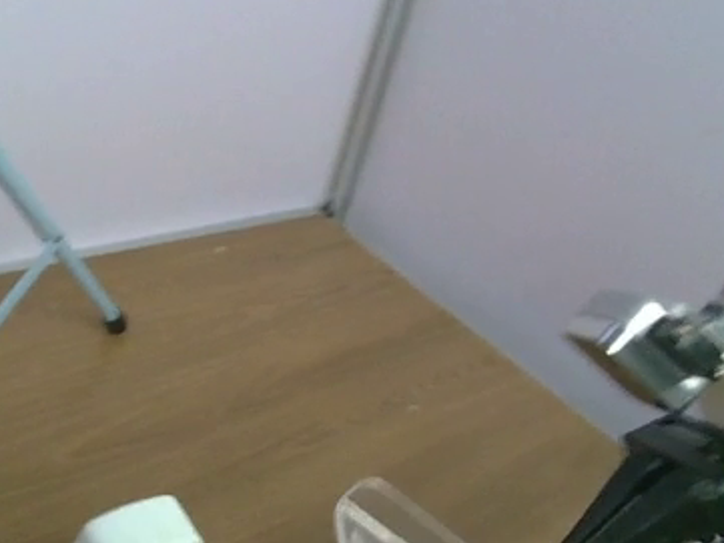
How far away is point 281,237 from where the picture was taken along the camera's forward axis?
0.904 metres

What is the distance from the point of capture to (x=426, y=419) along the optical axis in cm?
70.4

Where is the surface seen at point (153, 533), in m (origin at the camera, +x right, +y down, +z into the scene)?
(-0.077, 0.097, 0.283)

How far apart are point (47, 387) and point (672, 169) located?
57.3cm

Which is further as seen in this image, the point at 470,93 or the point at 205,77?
the point at 470,93

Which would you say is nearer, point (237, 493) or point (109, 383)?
point (237, 493)

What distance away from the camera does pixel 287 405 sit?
2.181 ft

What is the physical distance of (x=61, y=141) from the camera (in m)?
0.703

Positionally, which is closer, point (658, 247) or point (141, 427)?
point (141, 427)

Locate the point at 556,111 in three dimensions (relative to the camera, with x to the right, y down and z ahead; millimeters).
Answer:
(191, -158, 801)

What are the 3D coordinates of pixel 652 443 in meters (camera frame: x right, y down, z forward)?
(0.112, 0.067, 0.308)

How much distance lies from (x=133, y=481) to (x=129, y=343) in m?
0.156

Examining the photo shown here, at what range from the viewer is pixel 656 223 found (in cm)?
75.1

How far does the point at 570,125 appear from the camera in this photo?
0.793 m

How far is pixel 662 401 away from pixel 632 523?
43mm

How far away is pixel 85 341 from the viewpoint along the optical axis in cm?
65.4

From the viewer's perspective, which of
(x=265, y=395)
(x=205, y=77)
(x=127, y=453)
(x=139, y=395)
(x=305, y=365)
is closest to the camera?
(x=127, y=453)

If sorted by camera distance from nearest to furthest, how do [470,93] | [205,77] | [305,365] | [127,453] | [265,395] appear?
[127,453], [265,395], [305,365], [205,77], [470,93]

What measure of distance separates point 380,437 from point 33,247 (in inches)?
14.97

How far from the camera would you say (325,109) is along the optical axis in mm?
934

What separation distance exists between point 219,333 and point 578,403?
384mm

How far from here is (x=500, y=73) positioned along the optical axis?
2.745 feet

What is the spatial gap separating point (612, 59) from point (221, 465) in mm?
511
